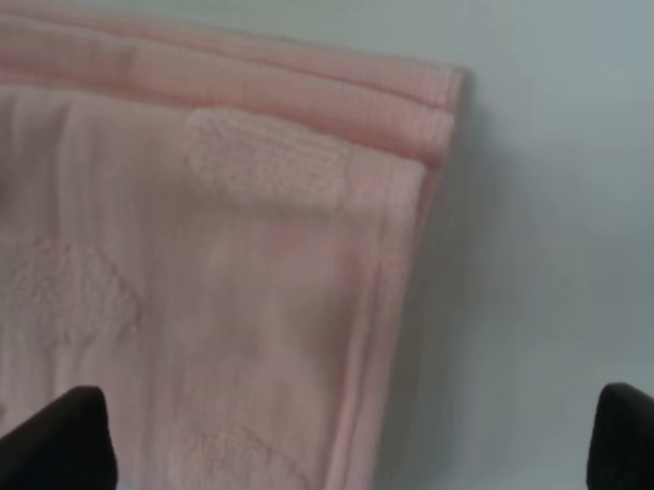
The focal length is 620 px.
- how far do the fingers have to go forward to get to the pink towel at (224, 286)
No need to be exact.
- 4 cm forward.
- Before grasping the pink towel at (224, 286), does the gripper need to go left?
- yes
